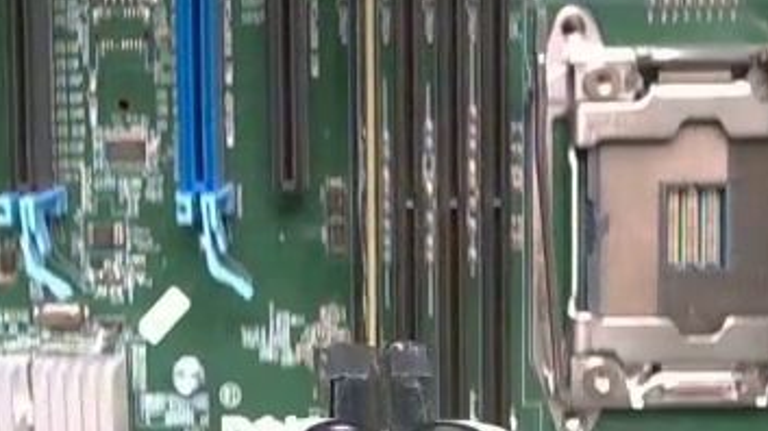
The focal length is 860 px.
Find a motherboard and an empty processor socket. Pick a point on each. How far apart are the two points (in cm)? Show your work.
Motherboard: at (138, 1), depth: about 20.4 cm
Empty processor socket: at (692, 216), depth: about 20.0 cm
Offset in the image plane: about 14.0 cm
Depth offset = 20.4 - 20.0 = 0.4 cm
Total distance = sqrt(offset in the image plane^2 + depth offset^2) = sqrt(14.0^2 + 0.4^2) = 14.0 cm
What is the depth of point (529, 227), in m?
0.202
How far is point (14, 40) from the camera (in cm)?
20.2
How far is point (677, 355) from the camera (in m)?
0.199
